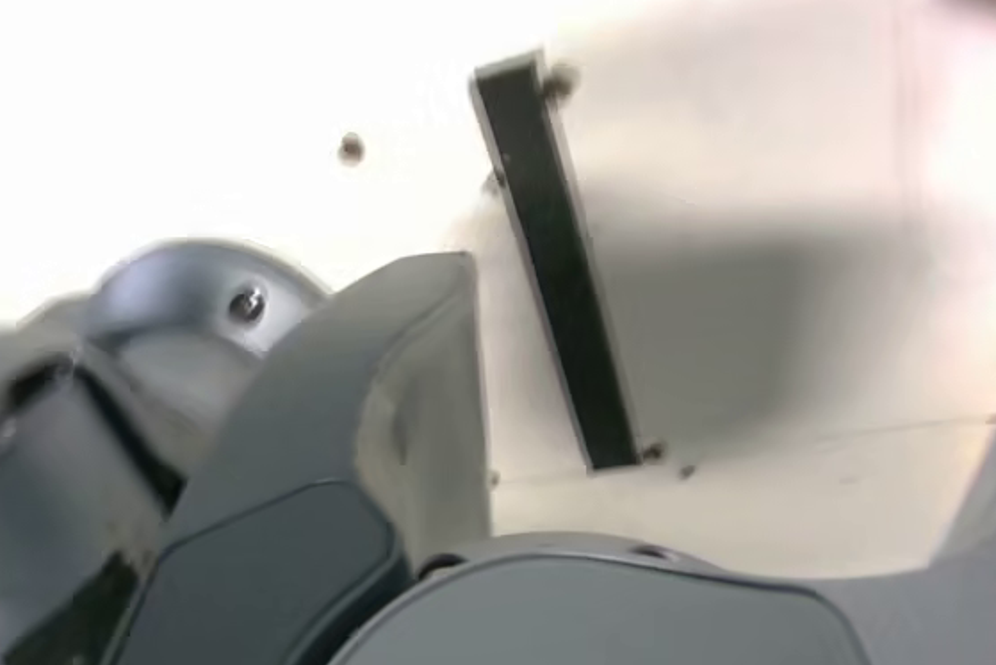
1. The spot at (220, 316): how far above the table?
0.020 meters
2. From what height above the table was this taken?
0.203 meters
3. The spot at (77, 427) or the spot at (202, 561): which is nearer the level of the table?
the spot at (77, 427)
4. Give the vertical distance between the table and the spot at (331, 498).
0.152 meters
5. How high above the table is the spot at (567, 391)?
0.000 meters
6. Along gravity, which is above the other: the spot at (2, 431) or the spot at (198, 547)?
the spot at (198, 547)
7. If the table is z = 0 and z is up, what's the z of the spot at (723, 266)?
0.000 meters
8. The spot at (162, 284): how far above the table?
0.018 meters
